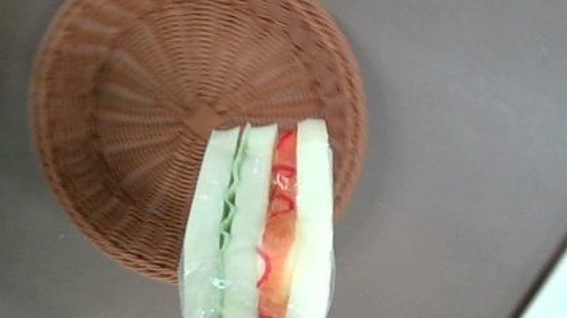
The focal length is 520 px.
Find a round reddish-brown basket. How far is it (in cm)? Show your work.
Location: (187, 42)
Edges: (42, 164), (346, 40)
Size in pixels = sqrt((346 - 42)^2 + (164 - 40)^2) = 328 px
Actual size ≈ 28.6 cm
Depth = focal length * actual size / size in pixels = 520 * 28.6 / 328 = 45.3 cm
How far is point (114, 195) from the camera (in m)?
0.50
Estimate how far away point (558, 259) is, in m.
0.52
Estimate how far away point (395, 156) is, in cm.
49.9
